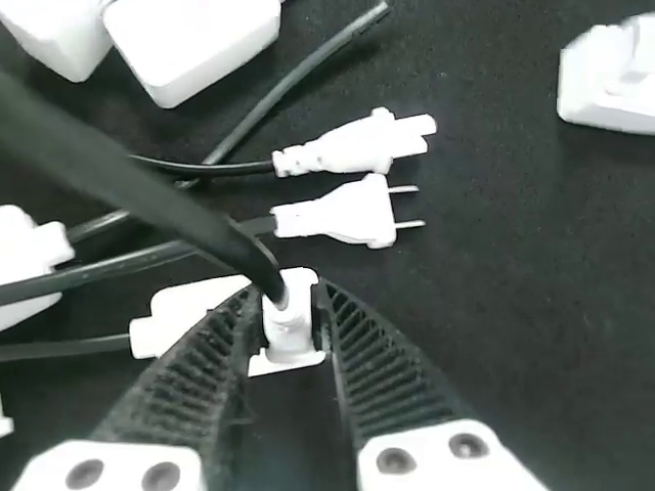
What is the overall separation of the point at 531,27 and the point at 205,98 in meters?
0.12

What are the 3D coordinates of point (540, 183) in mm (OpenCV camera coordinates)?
(79, -20, 168)

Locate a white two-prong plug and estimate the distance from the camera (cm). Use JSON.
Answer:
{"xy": [288, 325], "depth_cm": 12.2}

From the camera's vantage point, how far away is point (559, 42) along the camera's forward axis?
0.17 metres

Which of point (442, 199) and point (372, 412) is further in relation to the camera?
point (442, 199)

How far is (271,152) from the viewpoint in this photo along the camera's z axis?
0.502 ft

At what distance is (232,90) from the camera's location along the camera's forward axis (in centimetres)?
15.3

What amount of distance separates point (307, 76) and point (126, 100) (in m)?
0.06

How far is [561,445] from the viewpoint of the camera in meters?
0.16

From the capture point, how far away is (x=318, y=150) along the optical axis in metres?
0.14

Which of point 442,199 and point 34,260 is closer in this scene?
point 34,260

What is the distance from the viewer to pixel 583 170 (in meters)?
0.17

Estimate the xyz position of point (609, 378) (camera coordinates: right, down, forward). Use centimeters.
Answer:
(10.3, 5.1, 16.7)

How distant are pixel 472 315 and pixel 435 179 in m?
0.05

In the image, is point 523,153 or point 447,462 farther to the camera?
point 523,153

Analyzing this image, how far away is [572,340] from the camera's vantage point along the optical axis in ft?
0.55

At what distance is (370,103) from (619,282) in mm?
112

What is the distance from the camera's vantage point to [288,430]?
149 millimetres
